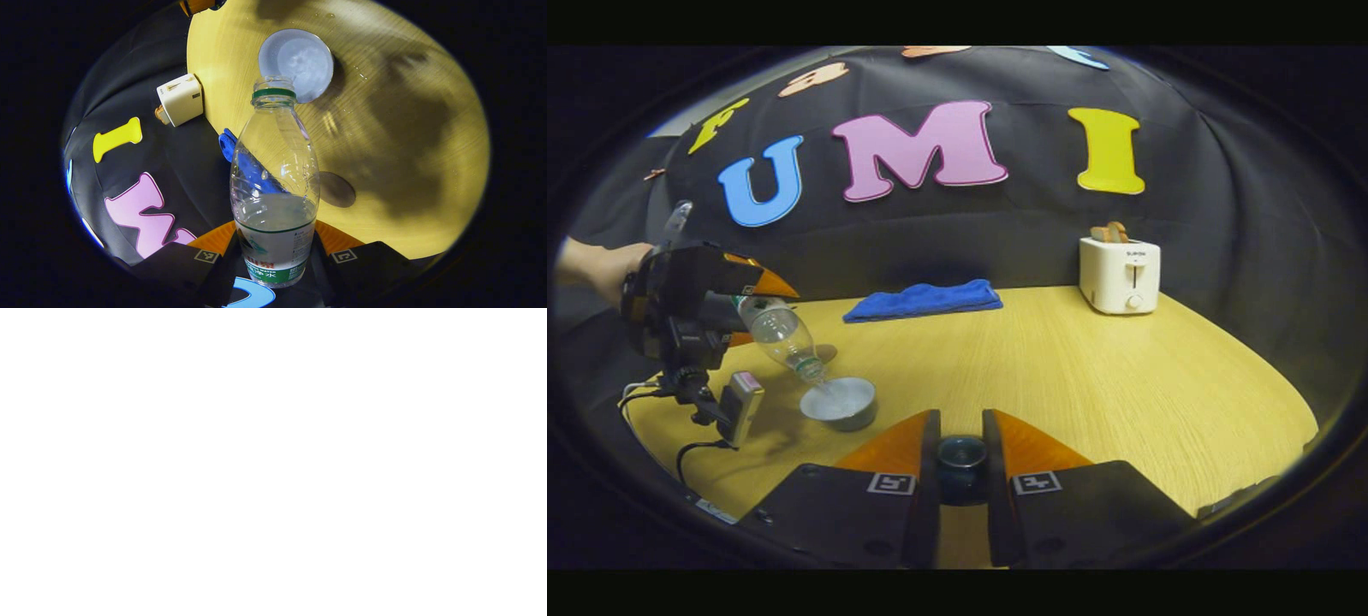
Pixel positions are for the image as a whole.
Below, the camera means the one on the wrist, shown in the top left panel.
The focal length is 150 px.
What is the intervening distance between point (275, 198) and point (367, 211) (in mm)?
247

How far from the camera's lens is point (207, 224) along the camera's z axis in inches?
13.95

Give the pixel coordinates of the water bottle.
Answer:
(273, 179)

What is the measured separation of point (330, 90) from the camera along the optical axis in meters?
0.148

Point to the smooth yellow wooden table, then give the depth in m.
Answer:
[387,147], 0.131 m

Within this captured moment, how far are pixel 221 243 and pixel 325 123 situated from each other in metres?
0.196

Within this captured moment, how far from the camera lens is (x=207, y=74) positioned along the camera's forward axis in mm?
329

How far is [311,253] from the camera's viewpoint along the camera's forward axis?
80 millimetres

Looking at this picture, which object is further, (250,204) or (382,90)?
(382,90)

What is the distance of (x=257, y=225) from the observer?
7.3cm

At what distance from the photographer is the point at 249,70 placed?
0.701ft

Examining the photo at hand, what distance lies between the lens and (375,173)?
163 mm

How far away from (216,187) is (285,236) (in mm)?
413

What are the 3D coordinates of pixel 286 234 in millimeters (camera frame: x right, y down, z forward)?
(8, 54, 71)

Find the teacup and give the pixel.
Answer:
(296, 63)

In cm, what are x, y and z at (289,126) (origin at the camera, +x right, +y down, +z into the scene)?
(0.9, -1.8, 8.1)

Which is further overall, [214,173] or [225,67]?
[214,173]

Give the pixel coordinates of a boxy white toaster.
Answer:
(181, 99)

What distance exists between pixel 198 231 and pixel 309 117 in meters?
0.449

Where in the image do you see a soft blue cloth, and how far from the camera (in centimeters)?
(228,143), 42.0 centimeters

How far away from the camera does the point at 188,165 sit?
0.425 m

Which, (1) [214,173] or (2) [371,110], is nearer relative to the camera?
(2) [371,110]
